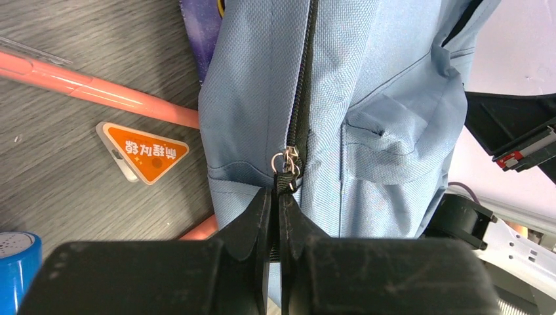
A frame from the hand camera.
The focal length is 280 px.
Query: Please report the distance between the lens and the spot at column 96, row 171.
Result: 0.149 metres.
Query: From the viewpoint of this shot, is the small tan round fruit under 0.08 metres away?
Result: Not in the image.
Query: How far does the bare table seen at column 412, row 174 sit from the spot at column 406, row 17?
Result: Bare table not found.
